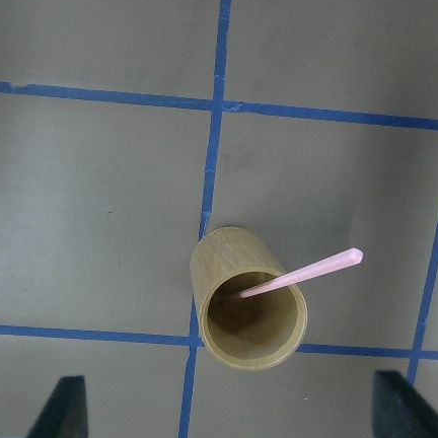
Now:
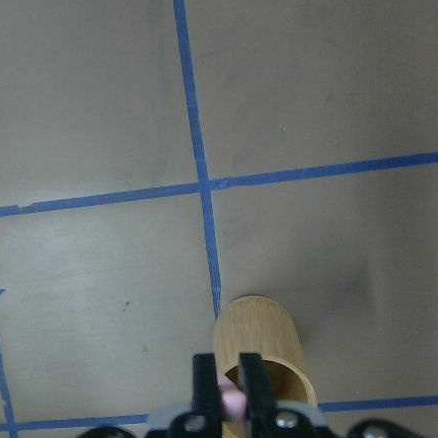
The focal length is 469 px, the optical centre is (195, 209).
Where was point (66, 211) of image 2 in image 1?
[64, 100]
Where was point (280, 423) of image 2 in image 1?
on the gripper
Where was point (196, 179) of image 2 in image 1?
[210, 97]
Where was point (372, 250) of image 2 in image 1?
[361, 202]
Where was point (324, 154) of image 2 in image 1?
[340, 99]
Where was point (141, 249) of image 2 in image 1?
[137, 158]
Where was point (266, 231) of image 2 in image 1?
[267, 164]
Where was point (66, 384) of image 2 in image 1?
[23, 288]
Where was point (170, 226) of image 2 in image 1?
[173, 140]
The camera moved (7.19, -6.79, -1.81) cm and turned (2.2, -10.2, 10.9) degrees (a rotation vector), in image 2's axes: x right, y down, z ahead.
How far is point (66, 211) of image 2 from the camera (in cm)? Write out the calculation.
Match in image 1: (64, 100)
Lens distortion: small
Corrected for the turn = (64, 100) rotated by (-2.2, 10.2, -10.9) degrees = (135, 140)
Parallax in y = 140 - 211 = -71 px
Pixels from centre = 140 - 209 = -69 px
Depth = (focal length · move down - pixels from centre · move ahead) / parallax = (469 · (-6.79) - (-69) · (-1.81)) / (-71) = (-3184.51 - 124.89) / (-71) = -3309.4 / (-71) = 46.6 cm
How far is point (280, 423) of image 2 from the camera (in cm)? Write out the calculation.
Match in image 1: it moves with the camera, so can't triangulate
Depth by eye ≈ 11.2 cm
